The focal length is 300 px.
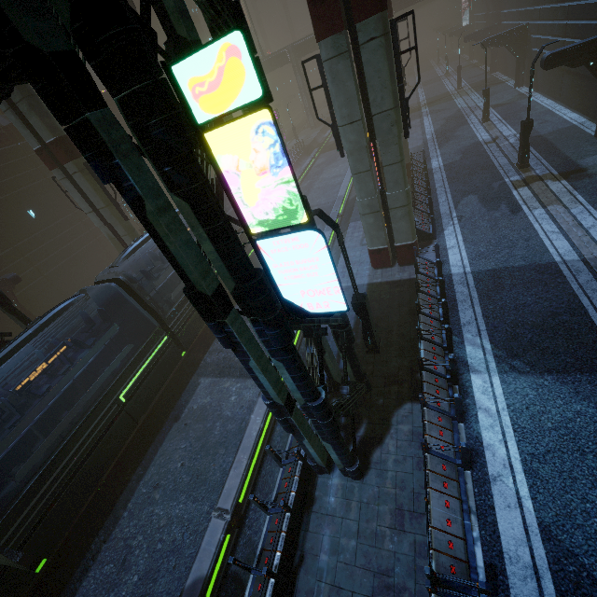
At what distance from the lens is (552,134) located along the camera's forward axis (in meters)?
19.3

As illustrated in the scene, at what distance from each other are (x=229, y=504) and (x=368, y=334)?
268 inches

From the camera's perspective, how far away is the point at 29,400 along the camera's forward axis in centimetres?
1049

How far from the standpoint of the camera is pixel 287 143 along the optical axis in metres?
51.2

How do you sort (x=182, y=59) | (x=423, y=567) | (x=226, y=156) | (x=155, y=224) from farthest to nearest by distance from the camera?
(x=423, y=567)
(x=155, y=224)
(x=226, y=156)
(x=182, y=59)

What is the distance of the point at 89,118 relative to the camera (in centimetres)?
311

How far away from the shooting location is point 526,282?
432 inches

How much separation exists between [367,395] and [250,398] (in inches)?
210

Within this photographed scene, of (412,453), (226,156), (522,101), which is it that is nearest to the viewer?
(226,156)

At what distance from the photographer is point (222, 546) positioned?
27.1 feet

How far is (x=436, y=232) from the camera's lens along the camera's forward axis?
48.3 feet

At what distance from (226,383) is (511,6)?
46.3 metres

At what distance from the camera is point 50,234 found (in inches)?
1005

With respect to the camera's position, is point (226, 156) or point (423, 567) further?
point (423, 567)

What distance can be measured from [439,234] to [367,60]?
868 cm

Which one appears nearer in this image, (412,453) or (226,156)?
(226,156)

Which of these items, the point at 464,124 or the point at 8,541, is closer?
the point at 8,541

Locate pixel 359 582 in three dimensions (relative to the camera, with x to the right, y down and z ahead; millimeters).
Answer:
(1310, 6089, 6398)

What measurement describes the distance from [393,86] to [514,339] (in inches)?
359

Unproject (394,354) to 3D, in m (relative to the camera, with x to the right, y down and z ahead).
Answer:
(3.39, 1.97, 10.58)

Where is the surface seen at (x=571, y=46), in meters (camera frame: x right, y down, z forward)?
(13.70, -12.67, 14.99)

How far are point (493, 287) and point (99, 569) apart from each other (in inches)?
652

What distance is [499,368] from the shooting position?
8.88m
